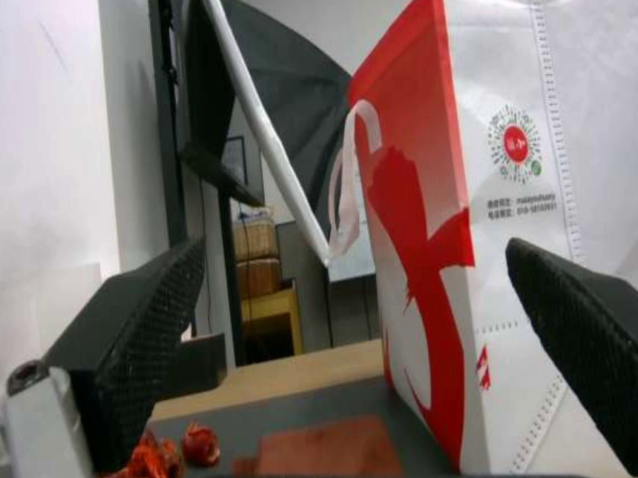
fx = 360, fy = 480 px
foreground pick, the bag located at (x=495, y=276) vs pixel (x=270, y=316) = bag located at (x=495, y=276)
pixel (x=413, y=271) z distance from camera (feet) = 1.1
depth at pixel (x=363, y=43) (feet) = 10.4
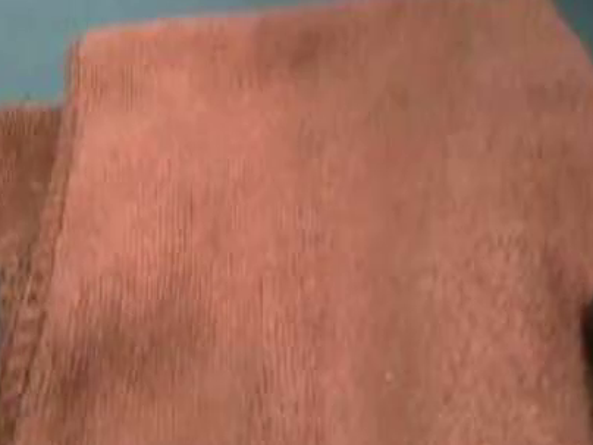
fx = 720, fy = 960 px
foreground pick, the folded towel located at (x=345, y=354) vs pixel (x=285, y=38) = folded towel located at (x=345, y=354)
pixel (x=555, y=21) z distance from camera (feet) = 0.6
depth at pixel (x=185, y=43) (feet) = 0.6
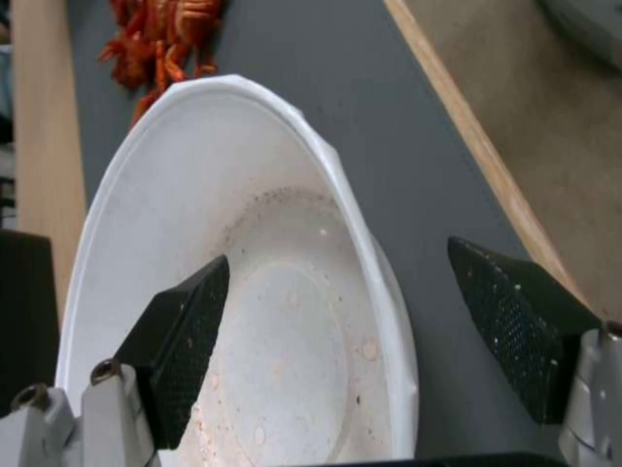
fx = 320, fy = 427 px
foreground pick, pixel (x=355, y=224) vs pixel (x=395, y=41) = pixel (x=355, y=224)
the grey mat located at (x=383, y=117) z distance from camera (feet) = 0.8
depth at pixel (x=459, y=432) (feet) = 0.6
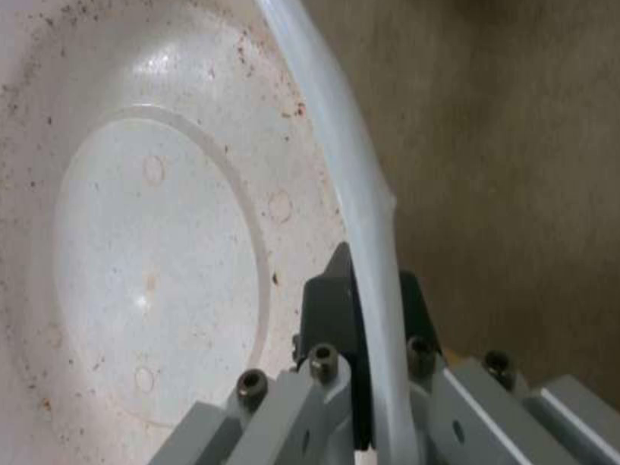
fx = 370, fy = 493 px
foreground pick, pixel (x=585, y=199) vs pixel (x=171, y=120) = pixel (x=171, y=120)
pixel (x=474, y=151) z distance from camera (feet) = 2.9
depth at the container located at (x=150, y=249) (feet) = 0.6
